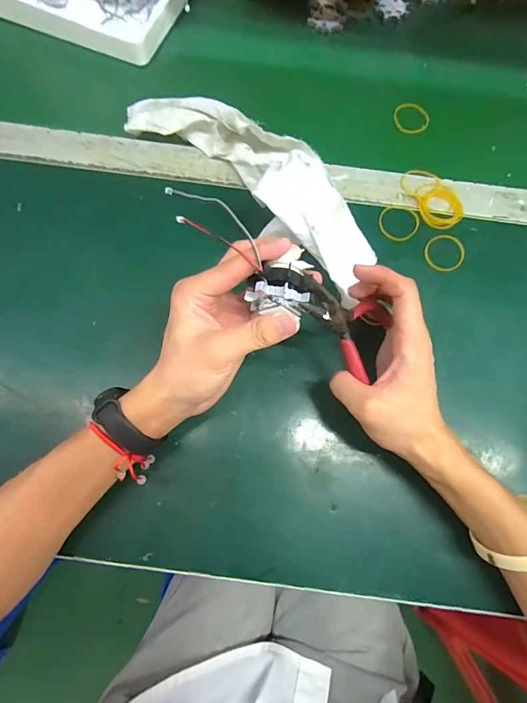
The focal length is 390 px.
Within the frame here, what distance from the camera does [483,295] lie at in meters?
0.376

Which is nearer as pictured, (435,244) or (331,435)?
(331,435)

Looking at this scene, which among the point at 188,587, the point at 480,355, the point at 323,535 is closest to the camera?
the point at 323,535

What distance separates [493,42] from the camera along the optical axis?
470 mm

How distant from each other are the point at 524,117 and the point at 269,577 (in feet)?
1.810

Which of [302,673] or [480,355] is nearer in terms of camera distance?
[480,355]

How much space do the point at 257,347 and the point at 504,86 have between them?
46.5 centimetres

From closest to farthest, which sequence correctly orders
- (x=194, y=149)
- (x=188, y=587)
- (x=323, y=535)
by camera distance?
(x=323, y=535), (x=194, y=149), (x=188, y=587)

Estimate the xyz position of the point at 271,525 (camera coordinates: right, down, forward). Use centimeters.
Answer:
(0.6, 14.2, 31.6)

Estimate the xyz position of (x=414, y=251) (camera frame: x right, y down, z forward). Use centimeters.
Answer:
(14.8, -9.8, 38.0)

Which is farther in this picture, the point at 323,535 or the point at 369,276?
the point at 323,535

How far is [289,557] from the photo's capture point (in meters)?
0.309

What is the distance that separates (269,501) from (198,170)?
32.5 cm

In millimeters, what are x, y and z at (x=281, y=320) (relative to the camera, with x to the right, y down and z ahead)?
(12, -20, 248)

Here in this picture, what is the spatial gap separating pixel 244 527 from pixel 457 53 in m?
0.581

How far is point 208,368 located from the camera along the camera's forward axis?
0.828 ft

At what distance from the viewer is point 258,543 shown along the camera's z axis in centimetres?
31.1

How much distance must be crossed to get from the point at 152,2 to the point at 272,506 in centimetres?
54.4

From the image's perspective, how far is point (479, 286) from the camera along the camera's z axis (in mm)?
377

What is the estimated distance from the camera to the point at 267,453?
331mm

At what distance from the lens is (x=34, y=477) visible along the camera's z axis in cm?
26.4

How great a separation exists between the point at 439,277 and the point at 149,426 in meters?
0.301

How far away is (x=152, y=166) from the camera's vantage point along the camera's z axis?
39.2 centimetres
